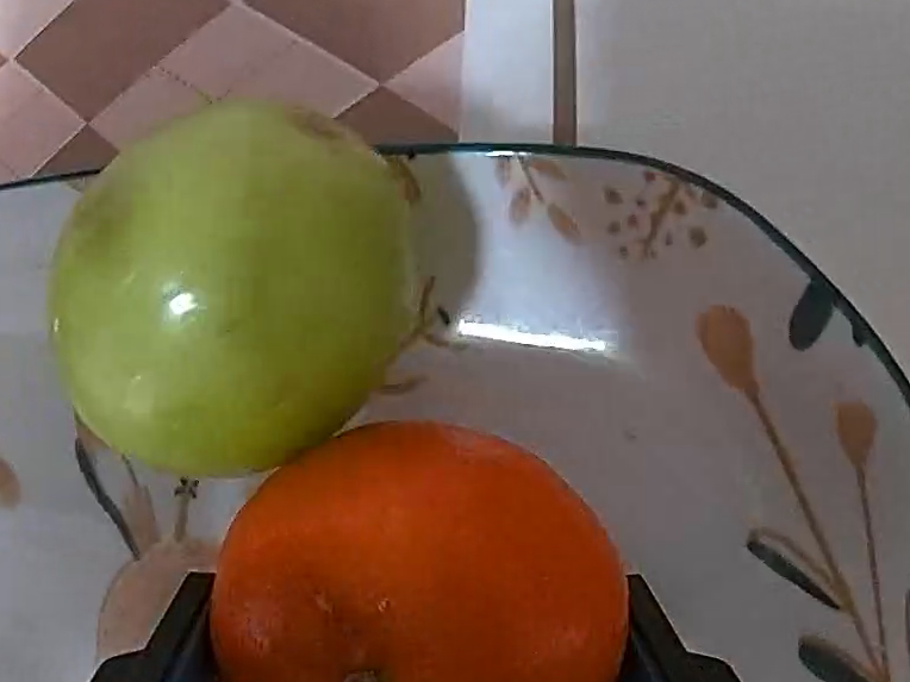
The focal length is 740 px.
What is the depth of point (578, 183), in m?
0.12
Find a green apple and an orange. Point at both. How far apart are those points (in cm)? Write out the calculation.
Green apple: pixel (228, 292), depth: about 8.9 cm
Orange: pixel (419, 602), depth: about 8.5 cm
Difference across the image: about 4.4 cm
Depth difference = 8.9 - 8.5 = 0.4 cm
Straight-line distance = sqrt(difference across the image^2 + depth difference^2) = sqrt(4.4^2 + 0.4^2) = 4.4 cm
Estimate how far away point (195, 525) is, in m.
0.15
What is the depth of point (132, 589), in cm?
15.4
